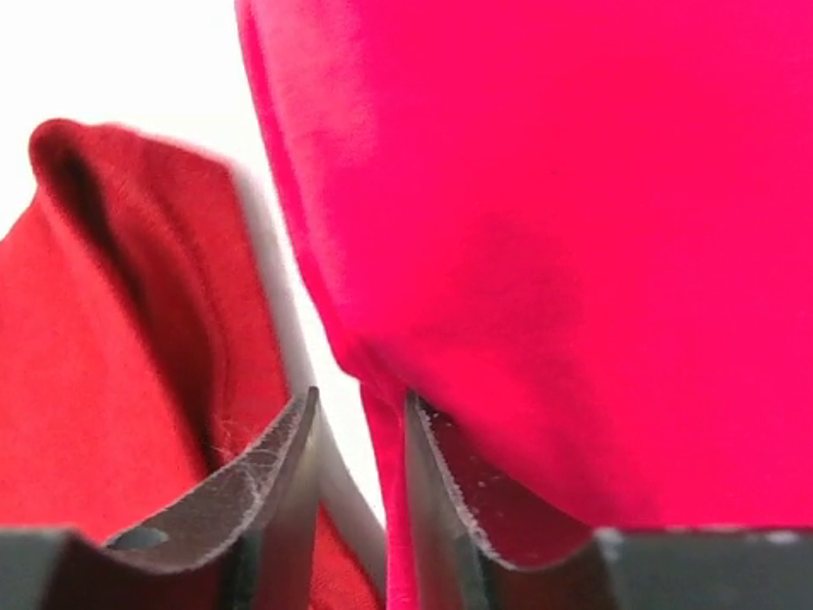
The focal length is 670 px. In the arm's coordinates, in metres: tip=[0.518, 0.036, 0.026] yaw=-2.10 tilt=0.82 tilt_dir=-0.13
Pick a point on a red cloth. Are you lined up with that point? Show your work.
Red cloth: at (596, 152)
Spot straight below the gripper: (366, 408)
Error right in the image ≈ 0.048 m
Error up in the image ≈ 0.055 m
Image right, in the arm's axes = (cos(yaw), sin(yaw)) = (cos(-2.10), sin(-2.10)) = (-0.505, -0.863)
Image up, in the arm's axes = (-sin(yaw), cos(yaw)) = (0.863, -0.505)
Move = error right * image right + error up * image up = 0.048 * (-0.505, -0.863) + 0.055 * (0.863, -0.505) = (0.023, -0.069) m
New position = tip + move = (0.518, 0.036) + (0.023, -0.069) = (0.541, -0.033) m
Length of the move = sqrt(0.023^2 + (-0.069)^2) = 0.073 m
Lined up (within 0.02 m)? 0.073 >= 0.02, so no
